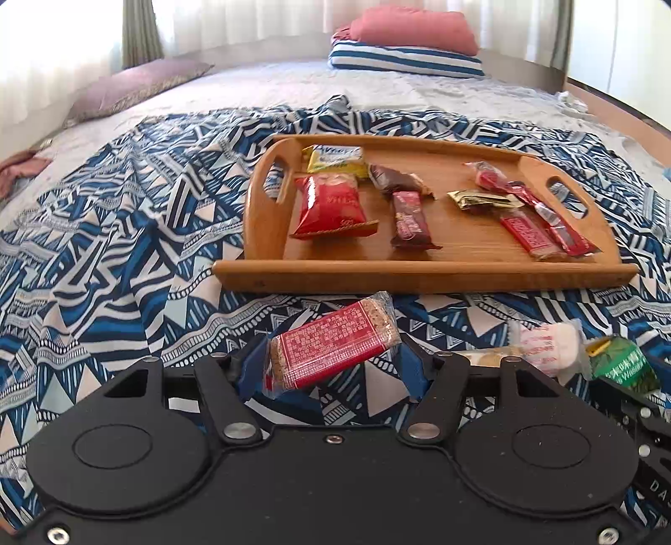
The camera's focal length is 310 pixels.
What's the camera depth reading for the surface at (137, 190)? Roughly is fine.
~326 mm
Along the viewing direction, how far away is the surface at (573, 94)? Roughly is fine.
~1033 mm
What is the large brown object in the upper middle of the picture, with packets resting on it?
A wooden tray with handles
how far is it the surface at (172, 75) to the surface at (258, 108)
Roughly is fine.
~906 mm
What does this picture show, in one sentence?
A black gripper is in front of a bed with a blue and white patterned cover, where wrapped snacks lie on and around a wooden tray.
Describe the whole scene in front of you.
You are looking across a bed covered with a blue and white geometric cloth, with pillows and curtains in the background. A wooden tray on the bed holds several small packaged snacks, mostly in red wrappers. More wrapped snacks lie on the cloth in front of the tray, near your black gripper.
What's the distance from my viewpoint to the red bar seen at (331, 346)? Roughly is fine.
~143 mm
